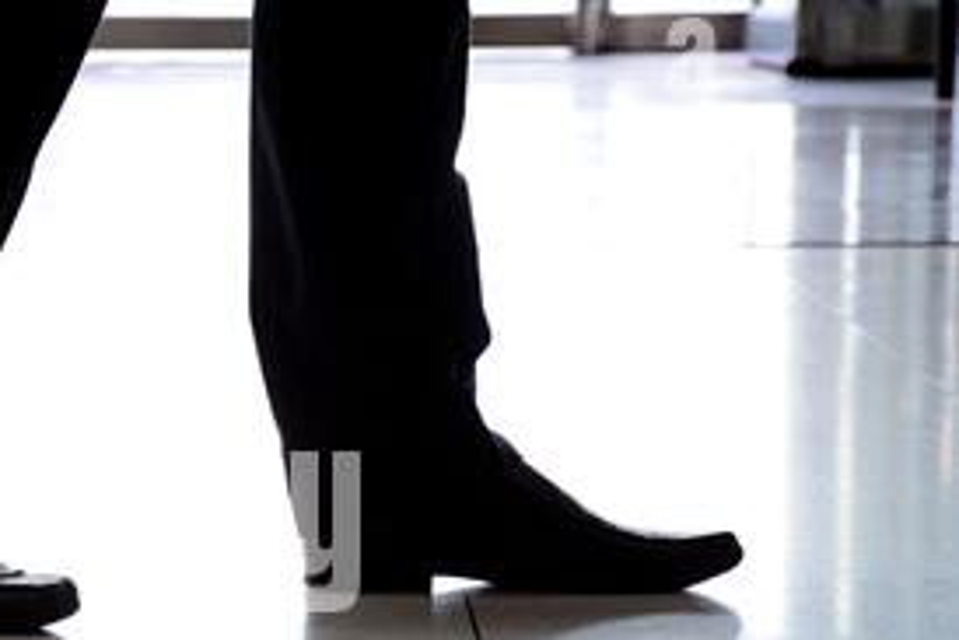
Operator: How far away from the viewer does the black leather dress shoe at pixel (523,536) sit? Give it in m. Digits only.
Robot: 3.243
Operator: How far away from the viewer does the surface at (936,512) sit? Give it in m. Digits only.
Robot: 3.546
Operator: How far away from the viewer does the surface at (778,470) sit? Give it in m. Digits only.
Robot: 3.750
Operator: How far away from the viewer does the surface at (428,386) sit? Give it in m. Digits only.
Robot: 3.243
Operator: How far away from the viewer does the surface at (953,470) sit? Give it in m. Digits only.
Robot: 3.706
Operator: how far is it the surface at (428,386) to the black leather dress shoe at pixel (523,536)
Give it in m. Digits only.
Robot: 0.124
